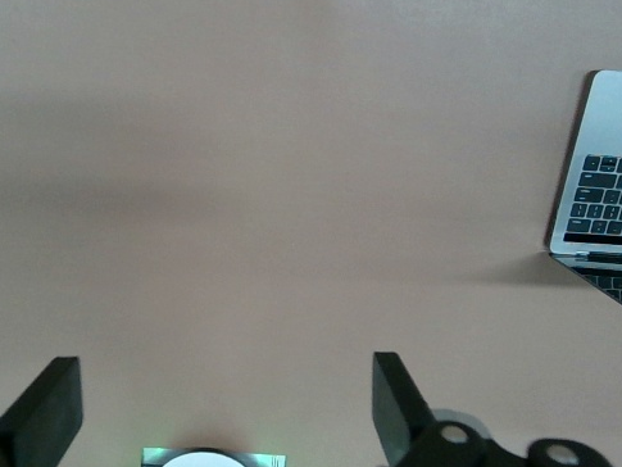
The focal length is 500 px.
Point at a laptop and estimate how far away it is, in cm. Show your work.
Position in the image: (608, 229)
Edges: (607, 71), (607, 294)
Size in pixels = 294 - 71 = 223 px
Actual size ~ 22.9 cm
Depth = focal length * actual size / size in pixels = 500 * 22.9 / 223 = 51.3 cm
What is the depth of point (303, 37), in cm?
51.0
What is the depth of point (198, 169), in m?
0.553
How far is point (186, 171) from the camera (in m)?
0.553
